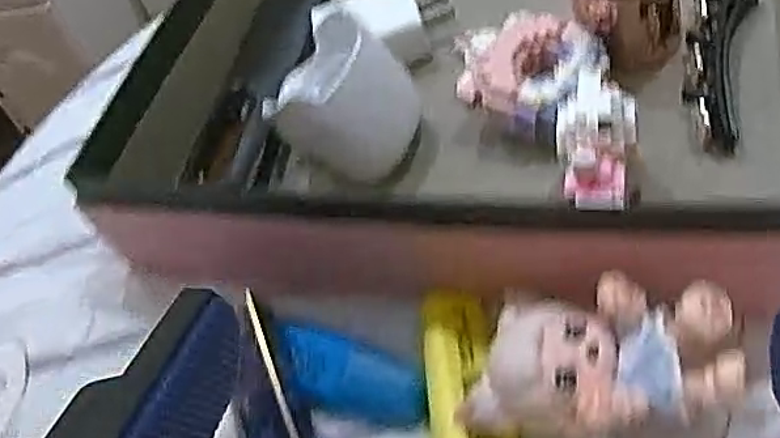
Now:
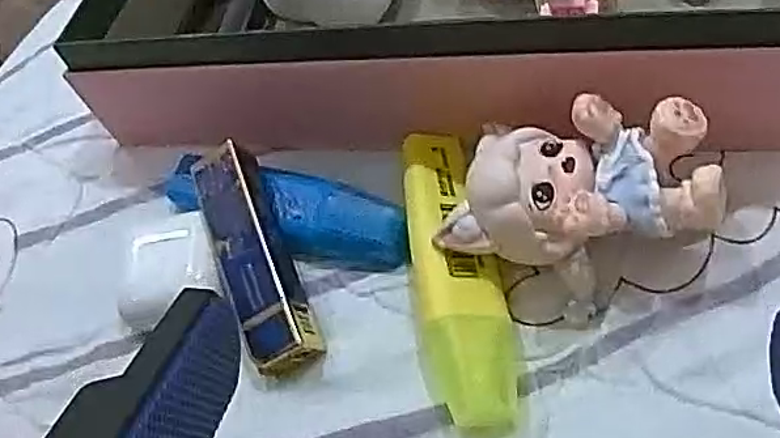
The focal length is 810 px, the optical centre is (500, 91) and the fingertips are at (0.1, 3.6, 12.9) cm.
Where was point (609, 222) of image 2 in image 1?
[631, 413]
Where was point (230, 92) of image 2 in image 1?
[246, 240]
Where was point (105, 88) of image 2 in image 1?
[115, 221]
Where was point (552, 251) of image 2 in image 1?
[573, 434]
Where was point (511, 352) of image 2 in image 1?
out of view
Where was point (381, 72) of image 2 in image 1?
[402, 239]
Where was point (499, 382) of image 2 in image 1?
out of view
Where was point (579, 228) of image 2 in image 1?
[601, 419]
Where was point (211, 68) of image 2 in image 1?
[225, 217]
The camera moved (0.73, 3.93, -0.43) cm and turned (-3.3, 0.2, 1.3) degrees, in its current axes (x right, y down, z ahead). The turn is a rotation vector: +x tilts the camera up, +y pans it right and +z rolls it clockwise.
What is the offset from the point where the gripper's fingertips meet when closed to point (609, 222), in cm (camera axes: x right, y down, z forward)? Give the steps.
Same point in image 1: (631, 413)
Lens distortion: too large to triangulate
Depth ≈ 21.4 cm
Right of the camera = (x - centre x) · depth / focal length = (609 - 500) · 21.4 / 810 = 2.9 cm
Down from the camera = (y - centre y) · depth / focal length = (222 - 91) · 21.4 / 810 = 3.5 cm
Offset = (right, down, depth) - fingertips = (2.9, 3.5, 21.4) - (0.1, 3.6, 12.9) = (2.8, -0.1, 8.5) cm
Would the fingertips close on that exact spot? no
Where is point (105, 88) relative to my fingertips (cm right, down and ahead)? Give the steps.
Same point in image 1: (115, 221)
Lens distortion: too large to triangulate
Depth ≈ 29.7 cm
Right of the camera ≈ -15.8 cm
Down from the camera ≈ -0.1 cm
Offset = (right, down, depth) - fingertips = (-15.8, -0.1, 29.7) - (0.1, 3.6, 12.9) = (-15.9, -3.7, 16.8) cm
Would the fingertips close on that exact spot? no
